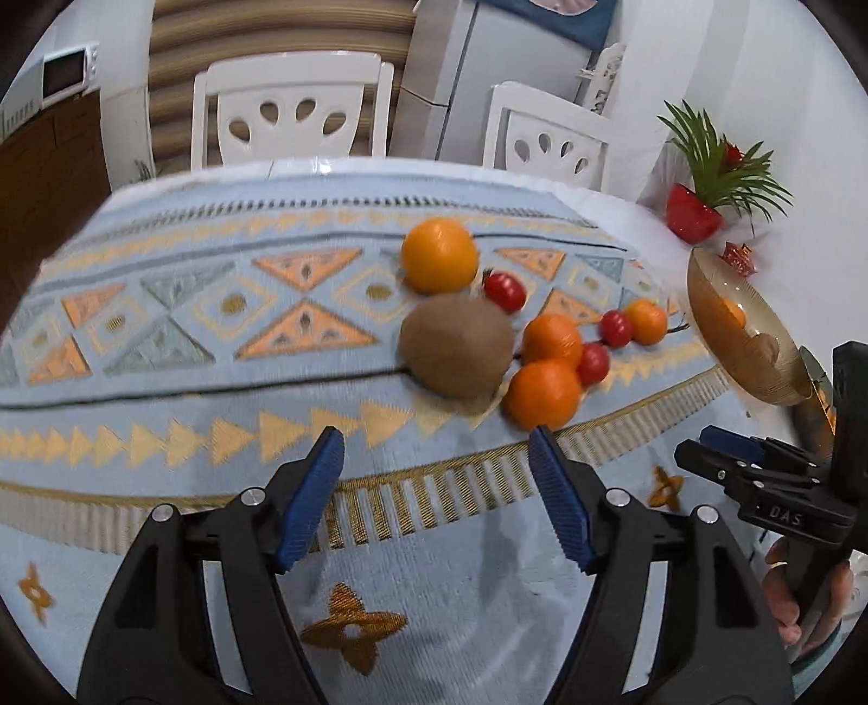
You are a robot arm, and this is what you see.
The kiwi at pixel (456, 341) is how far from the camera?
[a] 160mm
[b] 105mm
a
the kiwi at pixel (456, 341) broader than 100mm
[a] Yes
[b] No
b
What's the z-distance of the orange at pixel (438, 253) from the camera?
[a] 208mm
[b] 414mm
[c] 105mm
a
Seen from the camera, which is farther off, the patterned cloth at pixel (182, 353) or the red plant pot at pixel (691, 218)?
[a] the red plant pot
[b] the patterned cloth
a
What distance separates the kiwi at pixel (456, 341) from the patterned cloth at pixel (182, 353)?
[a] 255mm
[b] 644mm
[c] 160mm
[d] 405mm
c
